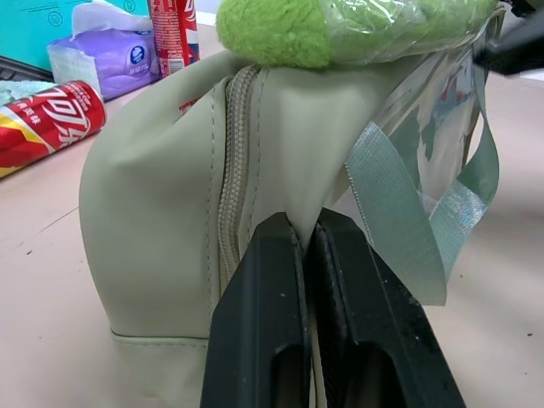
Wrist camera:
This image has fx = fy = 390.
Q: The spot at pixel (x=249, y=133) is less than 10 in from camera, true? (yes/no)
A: Yes
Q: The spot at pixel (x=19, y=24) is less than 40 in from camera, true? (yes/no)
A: Yes
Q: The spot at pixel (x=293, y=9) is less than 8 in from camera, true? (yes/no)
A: Yes
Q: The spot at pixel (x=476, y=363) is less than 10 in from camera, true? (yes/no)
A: Yes
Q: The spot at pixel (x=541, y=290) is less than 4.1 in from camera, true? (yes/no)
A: No
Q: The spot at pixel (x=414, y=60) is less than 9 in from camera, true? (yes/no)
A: Yes
